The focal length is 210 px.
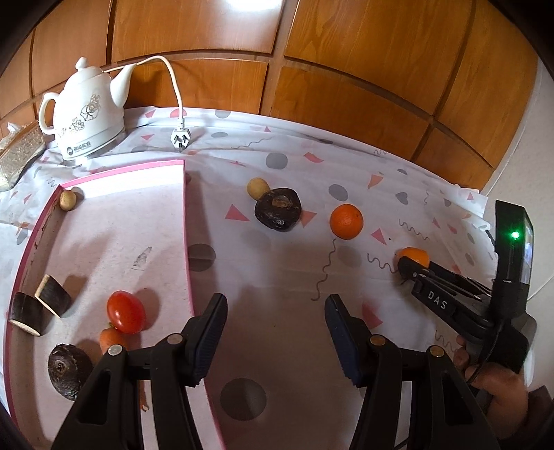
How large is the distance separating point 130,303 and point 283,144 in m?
0.34

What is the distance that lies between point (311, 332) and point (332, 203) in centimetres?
18.2

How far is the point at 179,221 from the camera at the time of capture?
0.637ft

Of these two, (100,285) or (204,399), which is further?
(100,285)

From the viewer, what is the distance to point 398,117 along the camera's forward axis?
36.1cm

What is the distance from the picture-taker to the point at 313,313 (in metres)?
0.17

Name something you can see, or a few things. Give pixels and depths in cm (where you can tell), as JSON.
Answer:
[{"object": "carrot", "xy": [113, 341]}, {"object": "tomato", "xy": [125, 311], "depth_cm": 10.7}, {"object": "tissue box", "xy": [19, 156]}, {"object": "held tangerine", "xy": [413, 256], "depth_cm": 20.6}]

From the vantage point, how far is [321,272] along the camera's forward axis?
0.20m

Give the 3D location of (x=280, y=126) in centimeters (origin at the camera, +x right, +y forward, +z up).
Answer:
(1.2, 38.3, 22.9)

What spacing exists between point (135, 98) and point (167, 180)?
0.32 m

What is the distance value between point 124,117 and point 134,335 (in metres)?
0.45

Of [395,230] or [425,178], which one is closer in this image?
[395,230]

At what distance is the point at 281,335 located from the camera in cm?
15.0

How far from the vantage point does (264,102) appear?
36.8 cm

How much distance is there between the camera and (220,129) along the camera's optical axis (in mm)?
357

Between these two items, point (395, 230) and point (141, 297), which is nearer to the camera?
point (141, 297)

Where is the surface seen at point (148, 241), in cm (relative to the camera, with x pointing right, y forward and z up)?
(-11.7, 17.2, 0.0)

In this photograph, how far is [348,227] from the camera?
0.22 meters
